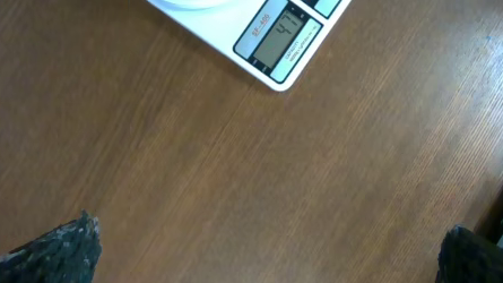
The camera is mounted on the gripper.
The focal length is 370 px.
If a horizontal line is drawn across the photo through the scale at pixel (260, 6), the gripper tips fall below it.
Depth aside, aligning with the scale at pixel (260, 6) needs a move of 1.4cm left and 1.4cm up.
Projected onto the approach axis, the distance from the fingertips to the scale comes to 26.9cm.
